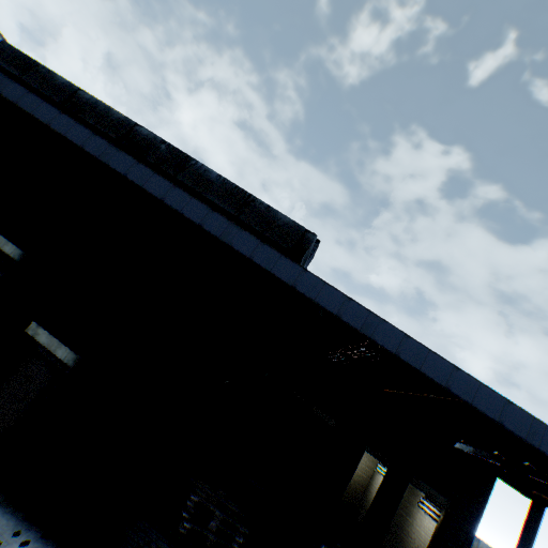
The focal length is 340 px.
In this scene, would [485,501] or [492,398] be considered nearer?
[492,398]

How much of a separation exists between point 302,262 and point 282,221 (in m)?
1.14

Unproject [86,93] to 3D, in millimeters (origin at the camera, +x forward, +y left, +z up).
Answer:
(8417, 4766, 4597)

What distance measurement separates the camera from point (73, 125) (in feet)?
21.7

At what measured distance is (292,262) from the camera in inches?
236

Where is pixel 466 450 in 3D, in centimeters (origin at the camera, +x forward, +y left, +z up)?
(896, -486, -441)

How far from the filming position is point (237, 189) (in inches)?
308

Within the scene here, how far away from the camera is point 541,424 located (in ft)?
17.8

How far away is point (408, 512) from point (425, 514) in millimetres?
1087

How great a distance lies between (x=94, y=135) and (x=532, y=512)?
44.8ft

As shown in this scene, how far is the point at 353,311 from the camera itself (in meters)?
5.79

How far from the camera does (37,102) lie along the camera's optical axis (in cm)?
673

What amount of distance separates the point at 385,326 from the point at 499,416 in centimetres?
212

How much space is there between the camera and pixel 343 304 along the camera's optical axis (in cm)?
582

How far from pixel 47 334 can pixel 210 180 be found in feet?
15.1

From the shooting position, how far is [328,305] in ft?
19.1

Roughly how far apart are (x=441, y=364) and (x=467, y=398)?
60 centimetres

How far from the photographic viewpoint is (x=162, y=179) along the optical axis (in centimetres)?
635

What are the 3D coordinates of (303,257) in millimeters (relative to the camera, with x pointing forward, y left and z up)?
(7528, -643, 395)
